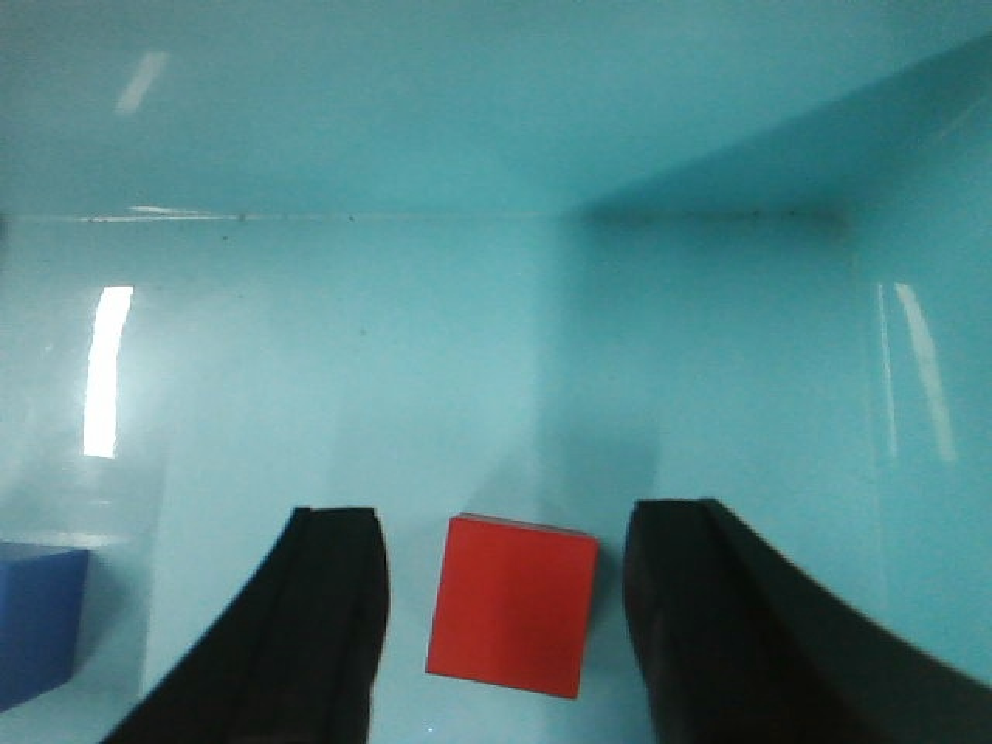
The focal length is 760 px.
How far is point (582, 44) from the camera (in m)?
0.14
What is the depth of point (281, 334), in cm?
20.7
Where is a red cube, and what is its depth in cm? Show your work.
Position in the image: (512, 603)
Edge pixels: (500, 686), (527, 524)
Apparent size = sqrt((527 - 500)**2 + (686 - 524)**2) = 164 px
True size ~ 3.4 cm
Depth = focal length * true size / apparent size = 760 * 3.4 / 164 = 15.8 cm
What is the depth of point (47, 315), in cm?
21.2
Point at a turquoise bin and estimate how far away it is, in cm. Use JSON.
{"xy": [464, 123], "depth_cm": 16.6}
